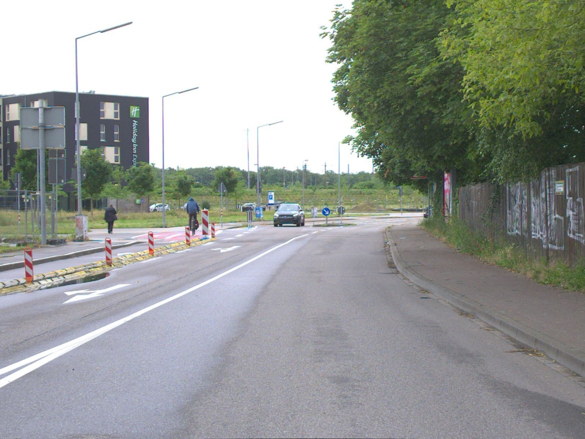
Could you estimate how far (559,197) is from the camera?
77.5ft

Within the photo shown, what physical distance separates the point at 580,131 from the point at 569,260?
5785 mm

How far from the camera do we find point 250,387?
1086cm

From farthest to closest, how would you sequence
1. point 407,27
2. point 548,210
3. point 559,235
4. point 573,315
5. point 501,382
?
point 548,210
point 559,235
point 407,27
point 573,315
point 501,382

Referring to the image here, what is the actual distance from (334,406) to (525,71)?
13.7 feet

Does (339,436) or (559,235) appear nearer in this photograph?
(339,436)

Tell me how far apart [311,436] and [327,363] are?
13.3 ft

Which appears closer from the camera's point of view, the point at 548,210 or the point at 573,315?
the point at 573,315

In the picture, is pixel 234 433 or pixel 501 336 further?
pixel 501 336

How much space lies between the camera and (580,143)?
27929 millimetres

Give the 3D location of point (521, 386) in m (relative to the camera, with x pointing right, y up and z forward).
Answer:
(2.02, -1.47, 11.03)

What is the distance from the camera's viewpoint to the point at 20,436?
8.53 meters

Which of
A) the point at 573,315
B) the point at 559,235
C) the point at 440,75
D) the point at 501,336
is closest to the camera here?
the point at 501,336

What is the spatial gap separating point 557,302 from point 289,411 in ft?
31.0

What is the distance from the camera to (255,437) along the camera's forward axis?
8.46 metres

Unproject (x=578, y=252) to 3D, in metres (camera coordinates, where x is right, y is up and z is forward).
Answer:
(5.10, -0.58, 22.28)

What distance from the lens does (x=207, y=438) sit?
8.44 meters

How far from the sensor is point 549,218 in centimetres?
2511

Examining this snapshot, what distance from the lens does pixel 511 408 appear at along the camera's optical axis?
987cm

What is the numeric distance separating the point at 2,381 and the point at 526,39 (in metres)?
5.79

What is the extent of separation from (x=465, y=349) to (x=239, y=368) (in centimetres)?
304

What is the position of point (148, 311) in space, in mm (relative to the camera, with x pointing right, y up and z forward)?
(-2117, -1352, 18504)

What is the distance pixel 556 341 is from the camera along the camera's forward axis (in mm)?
13502
